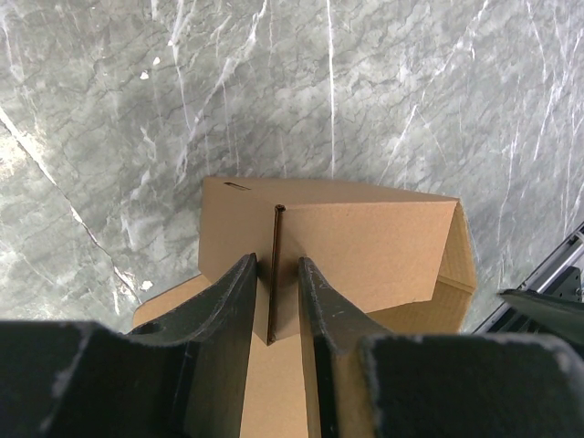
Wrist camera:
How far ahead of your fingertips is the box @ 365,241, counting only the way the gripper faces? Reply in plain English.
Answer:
1.7cm forward.
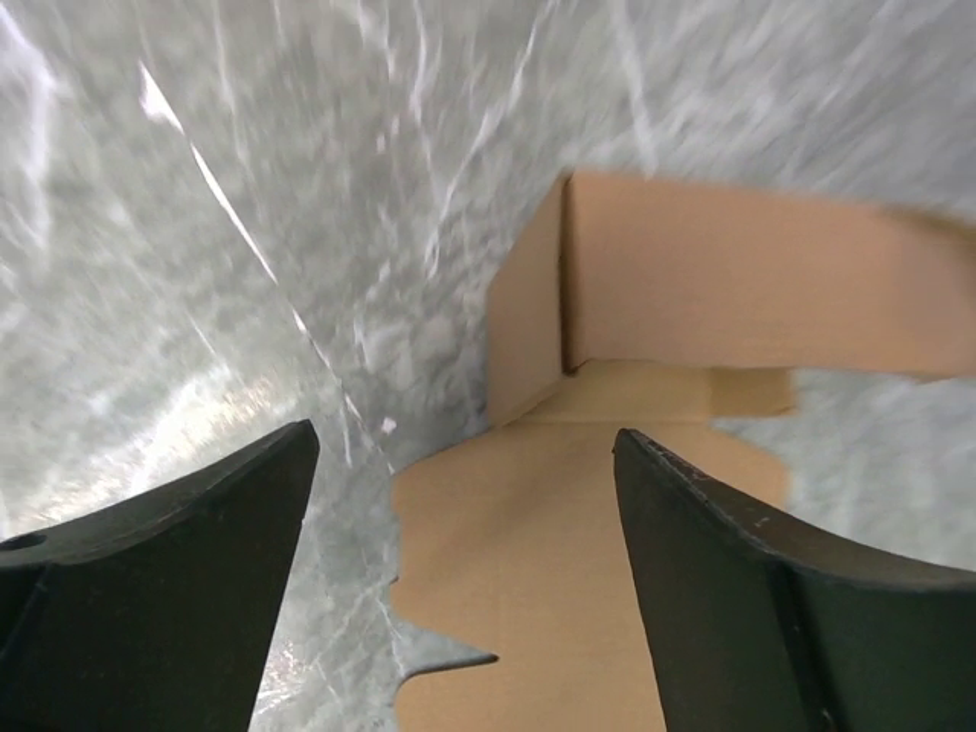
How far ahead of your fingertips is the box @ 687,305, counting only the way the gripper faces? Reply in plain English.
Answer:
3.7cm forward.
